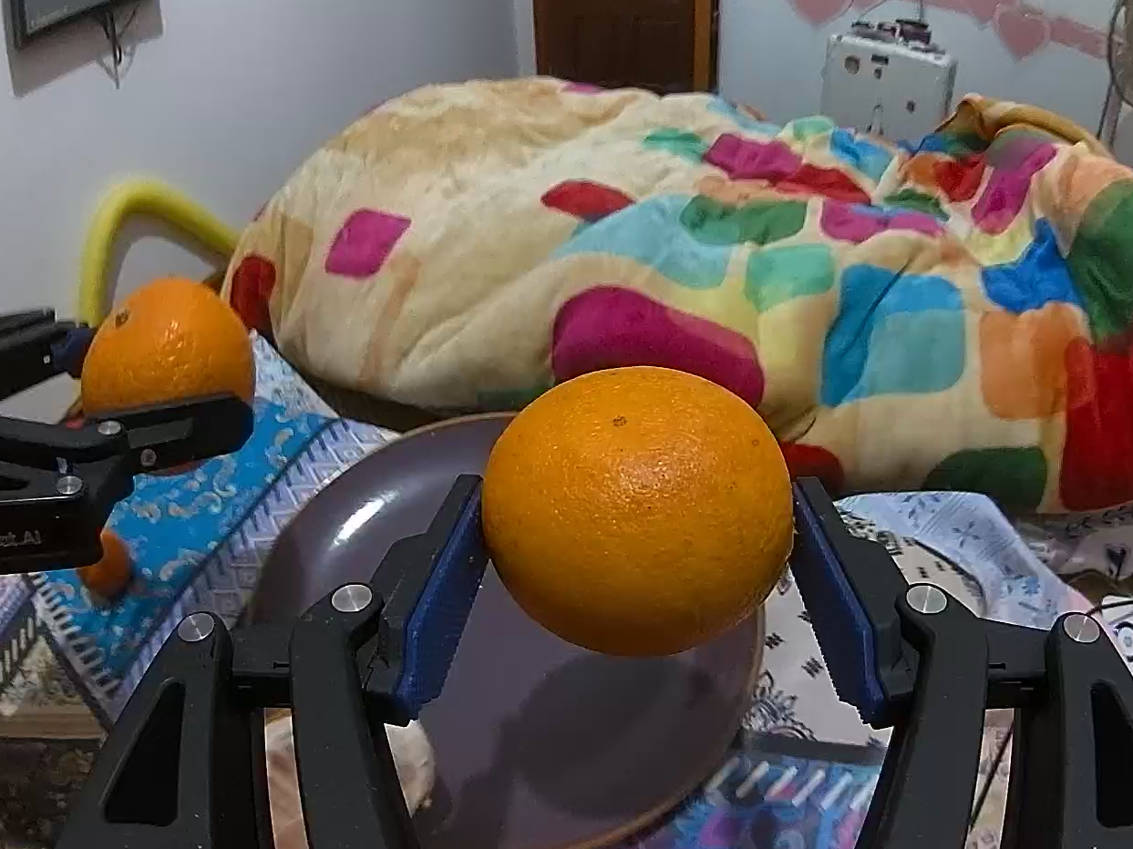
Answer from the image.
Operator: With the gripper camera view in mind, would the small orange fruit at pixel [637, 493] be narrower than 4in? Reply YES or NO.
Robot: YES
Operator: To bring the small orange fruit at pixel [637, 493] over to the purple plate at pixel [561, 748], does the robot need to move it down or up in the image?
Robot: down
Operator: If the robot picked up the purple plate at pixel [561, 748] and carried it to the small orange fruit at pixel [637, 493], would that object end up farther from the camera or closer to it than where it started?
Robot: closer
